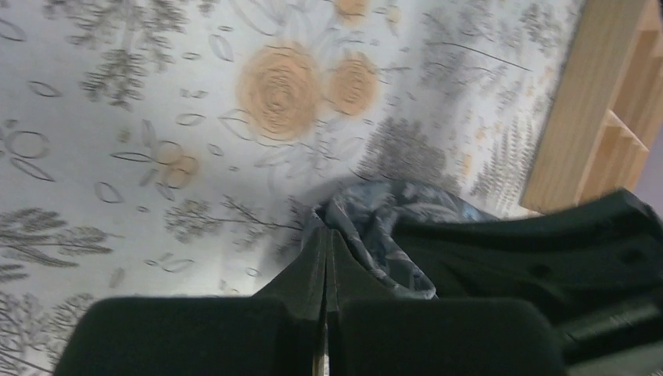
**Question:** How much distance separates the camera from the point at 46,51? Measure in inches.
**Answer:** About 3.5 inches

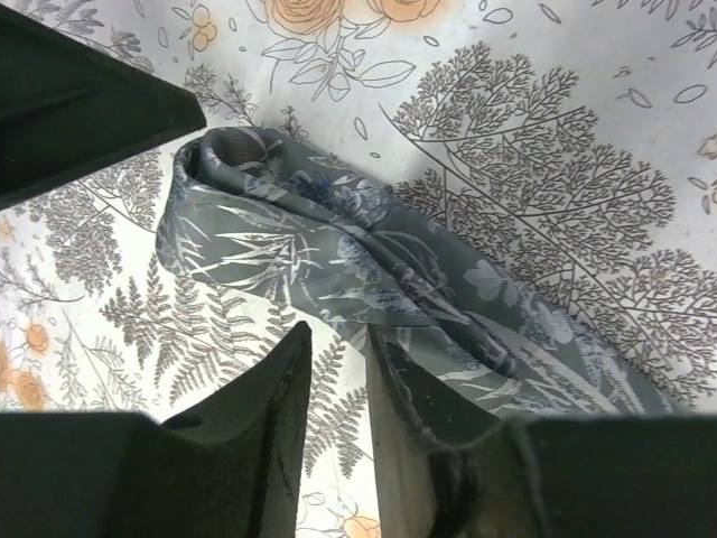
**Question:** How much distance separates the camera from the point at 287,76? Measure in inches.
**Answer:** About 7.4 inches

